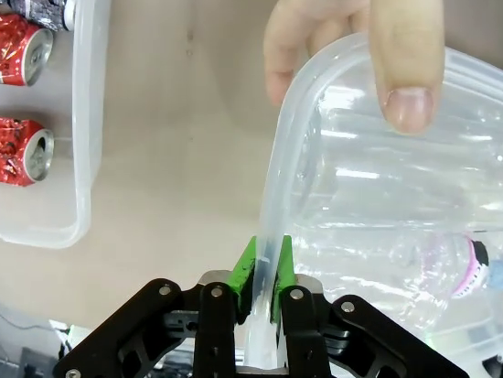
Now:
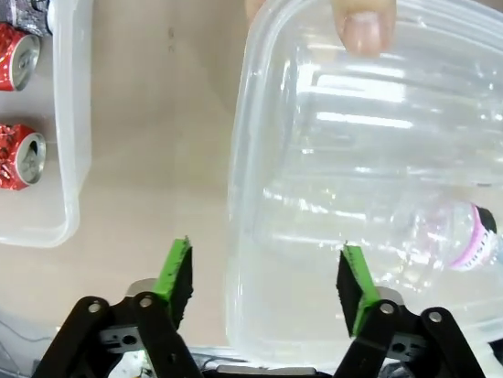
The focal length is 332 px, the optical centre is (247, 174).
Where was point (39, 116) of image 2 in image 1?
[48, 112]
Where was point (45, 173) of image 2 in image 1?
[52, 170]
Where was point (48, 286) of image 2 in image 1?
[47, 281]
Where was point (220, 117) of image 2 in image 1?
[235, 123]
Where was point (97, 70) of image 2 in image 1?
[111, 68]
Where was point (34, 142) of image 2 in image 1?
[42, 138]
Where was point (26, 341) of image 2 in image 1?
[16, 329]
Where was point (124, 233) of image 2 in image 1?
[130, 233]
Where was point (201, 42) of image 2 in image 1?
[220, 47]
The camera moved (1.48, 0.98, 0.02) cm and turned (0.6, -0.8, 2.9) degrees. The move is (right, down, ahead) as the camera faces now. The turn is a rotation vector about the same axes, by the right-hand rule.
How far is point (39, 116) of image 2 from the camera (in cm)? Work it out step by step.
Same point in image 1: (48, 112)
Lens distortion: too large to triangulate
Depth ≈ 28.0 cm
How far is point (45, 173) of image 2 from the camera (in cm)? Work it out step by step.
Same point in image 1: (52, 170)
Lens distortion: too large to triangulate
Depth ≈ 30.7 cm
